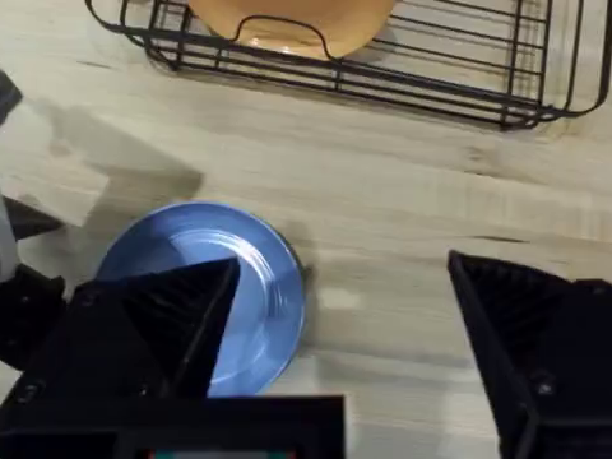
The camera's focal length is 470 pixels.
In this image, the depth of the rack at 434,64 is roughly 17.5 inches.
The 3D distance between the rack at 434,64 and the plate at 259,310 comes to 11.3 inches.
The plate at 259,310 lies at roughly 16.3 inches from the camera.
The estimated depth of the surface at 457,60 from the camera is 17.5 inches.
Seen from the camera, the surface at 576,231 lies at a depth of 16.9 inches.
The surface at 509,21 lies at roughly 17.8 inches from the camera.
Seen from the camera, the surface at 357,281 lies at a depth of 16.6 inches.
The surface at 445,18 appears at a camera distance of 17.7 inches.
